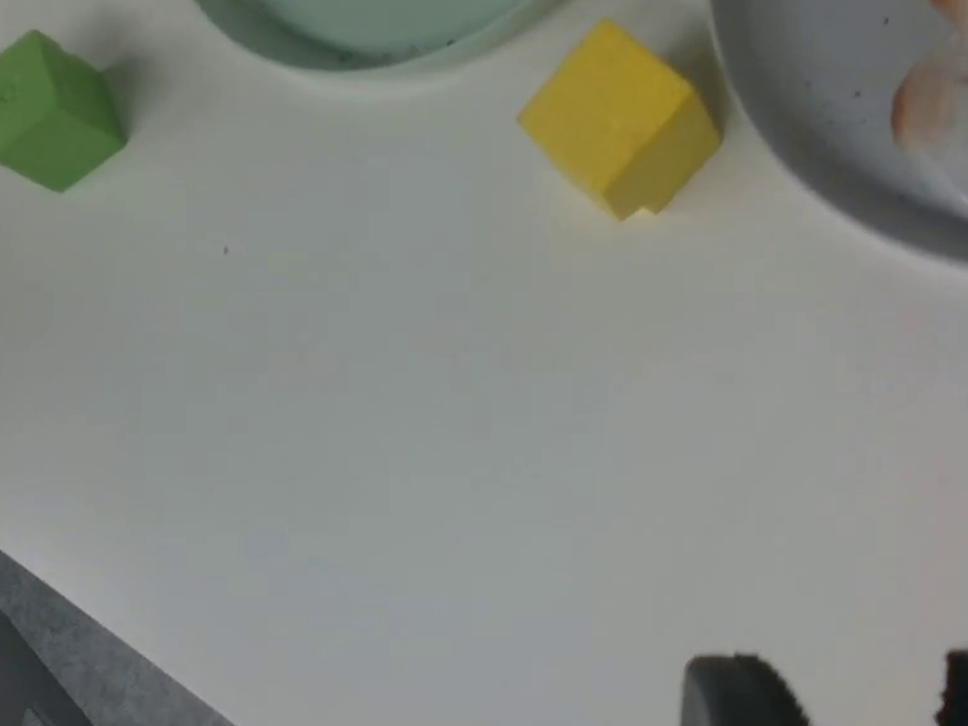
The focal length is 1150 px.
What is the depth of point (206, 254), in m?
0.399
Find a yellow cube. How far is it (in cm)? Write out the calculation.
Position in the image: (614, 118)
Opposite edges: (559, 68), (685, 181)
Size in pixels = √((685 − 559)² + (181 − 68)²) = 169 px
True size ≈ 4.6 cm
Depth = focal length × true size / size in pixels = 1150 × 4.6 / 169 = 31.3 cm
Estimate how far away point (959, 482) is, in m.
0.282
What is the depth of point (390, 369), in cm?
35.9
